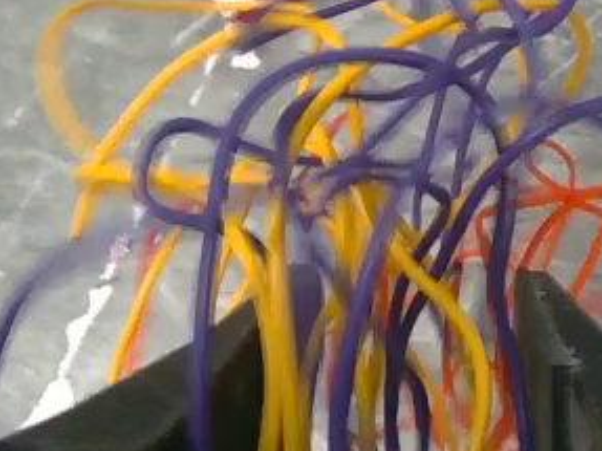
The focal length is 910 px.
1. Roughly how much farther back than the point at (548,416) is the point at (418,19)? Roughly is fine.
About 0.18 m.
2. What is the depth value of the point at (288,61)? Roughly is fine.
About 0.27 m.
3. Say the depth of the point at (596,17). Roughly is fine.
About 0.25 m.
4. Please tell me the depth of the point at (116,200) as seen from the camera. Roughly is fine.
About 0.29 m.
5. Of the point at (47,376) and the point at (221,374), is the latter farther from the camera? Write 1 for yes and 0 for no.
0
